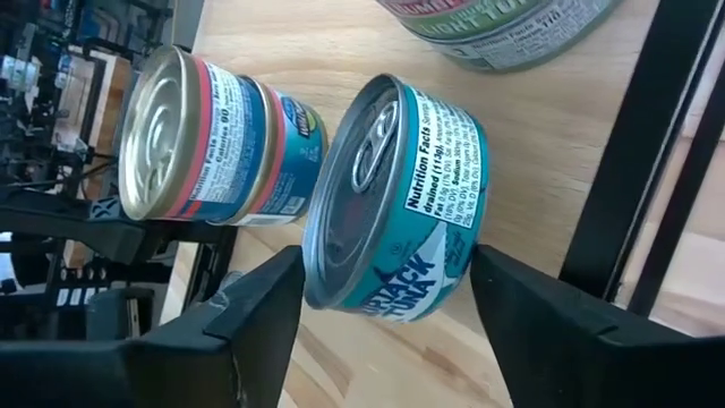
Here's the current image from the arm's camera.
The surface at x=398, y=227 lies at roughly 9.4 cm from the camera.
Of the surface at x=176, y=224 and the surface at x=444, y=269, the shallower in depth is the surface at x=444, y=269.
Along the camera's viewing axis, the surface at x=593, y=173 is 12.1 cm out.
The distance from the camera to the surface at x=624, y=117 is 9.0 cm.
